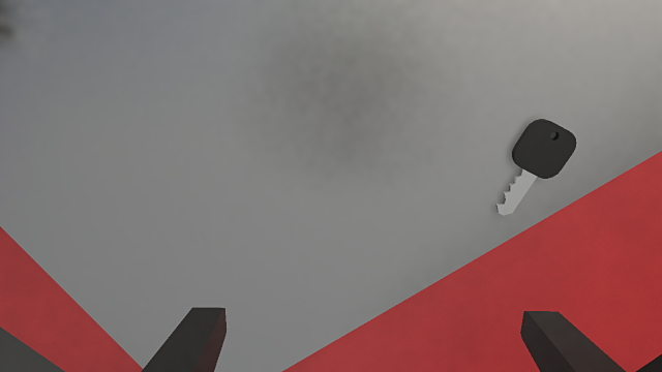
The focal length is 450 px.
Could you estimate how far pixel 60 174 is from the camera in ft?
0.709

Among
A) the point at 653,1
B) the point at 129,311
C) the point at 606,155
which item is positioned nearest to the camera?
the point at 653,1

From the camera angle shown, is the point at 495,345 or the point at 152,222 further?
the point at 495,345

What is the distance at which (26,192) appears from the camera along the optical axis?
8.64 inches

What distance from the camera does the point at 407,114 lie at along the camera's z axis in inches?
8.07

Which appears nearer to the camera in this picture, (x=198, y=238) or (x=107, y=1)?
(x=107, y=1)

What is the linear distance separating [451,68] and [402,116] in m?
0.029

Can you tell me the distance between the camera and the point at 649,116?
0.204 metres

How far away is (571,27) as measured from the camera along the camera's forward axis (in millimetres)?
192

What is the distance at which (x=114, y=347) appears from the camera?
0.814ft

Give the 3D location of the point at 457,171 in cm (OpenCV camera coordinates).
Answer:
(6.0, -0.7, 21.3)

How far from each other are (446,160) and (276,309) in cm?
11.7

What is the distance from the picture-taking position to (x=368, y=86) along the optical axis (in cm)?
20.1

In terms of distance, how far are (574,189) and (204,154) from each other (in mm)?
178

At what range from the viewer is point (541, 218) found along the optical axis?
0.220 meters

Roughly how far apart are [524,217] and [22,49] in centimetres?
24.6

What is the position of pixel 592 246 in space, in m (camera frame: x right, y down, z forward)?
(0.132, 0.031, 0.225)
